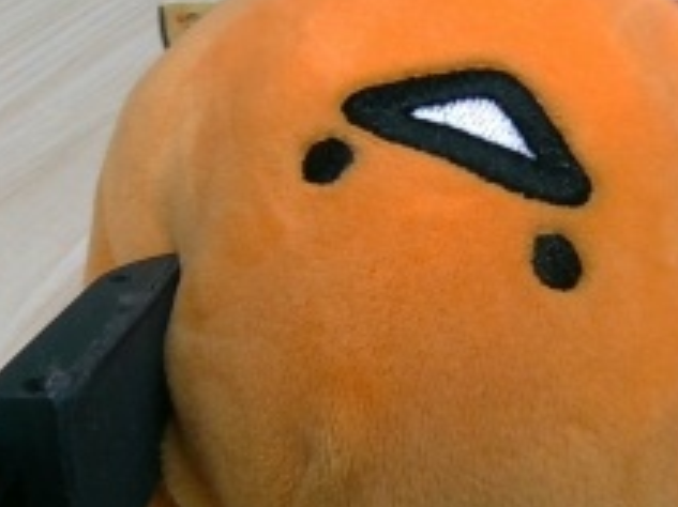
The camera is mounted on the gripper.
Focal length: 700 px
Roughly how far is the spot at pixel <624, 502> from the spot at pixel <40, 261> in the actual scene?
I'd say 159 millimeters.

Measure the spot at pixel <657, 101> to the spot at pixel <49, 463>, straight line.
I get 75 millimeters.

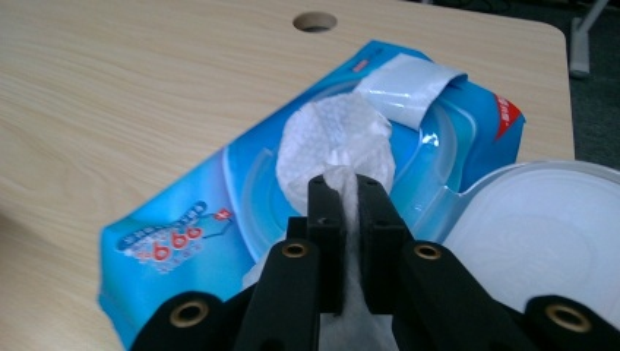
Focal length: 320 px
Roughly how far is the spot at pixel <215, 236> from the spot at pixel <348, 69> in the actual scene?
I'd say 118 millimeters.

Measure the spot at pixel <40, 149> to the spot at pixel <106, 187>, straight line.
I get 79 millimeters.

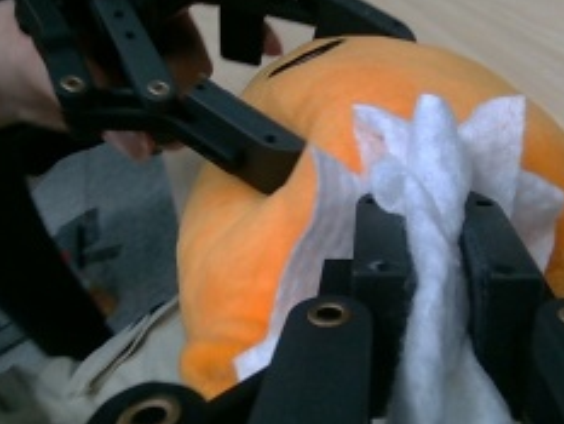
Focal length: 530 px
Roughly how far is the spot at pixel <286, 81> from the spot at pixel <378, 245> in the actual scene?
I'd say 94 millimeters.

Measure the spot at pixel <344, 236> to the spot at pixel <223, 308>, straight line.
I get 29 millimeters.

